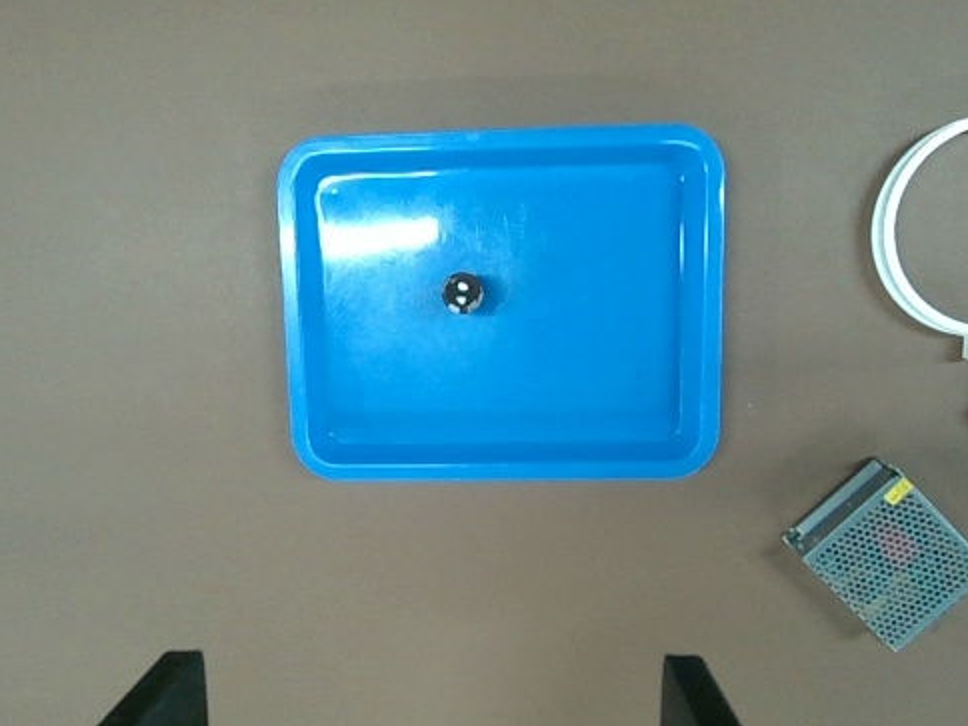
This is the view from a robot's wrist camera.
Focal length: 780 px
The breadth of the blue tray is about 33.5 centimetres.
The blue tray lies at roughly 62.4 centimetres from the camera.
